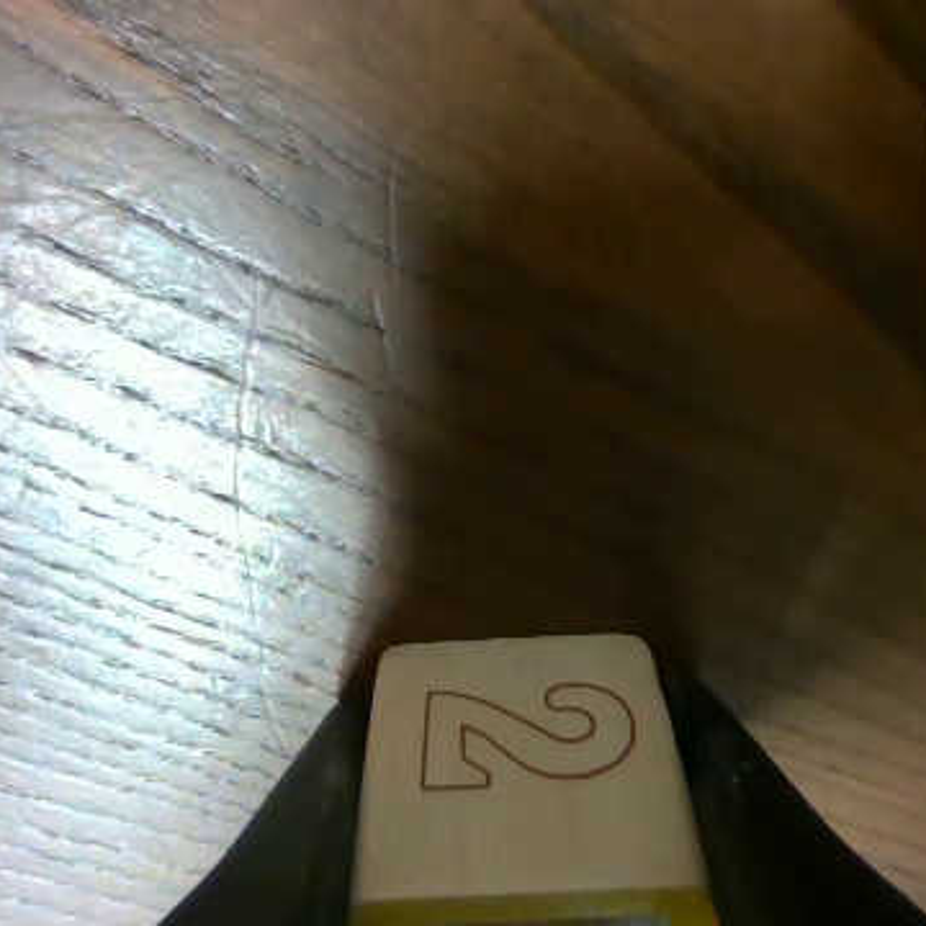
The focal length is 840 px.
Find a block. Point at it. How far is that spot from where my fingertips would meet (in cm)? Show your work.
Where the fingertips would meet: pixel (497, 766), depth: about 9.5 cm
Block: pixel (526, 821), depth: about 7.1 cm
Forward = object depth - fingertip depth = 7.1 - 9.5 = -2.4 cm
Right of the fingertips: about 0.2 cm
Down from the fingertips: about -0.4 cm
Straight-line distance = sqrt(forward^2 + right^2 + down^2) = sqrt((-2.4)^2 + 0.2^2 + (-0.4)^2) = 2.4 cm
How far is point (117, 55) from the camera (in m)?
0.061
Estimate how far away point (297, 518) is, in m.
0.081
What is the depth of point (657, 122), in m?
0.065
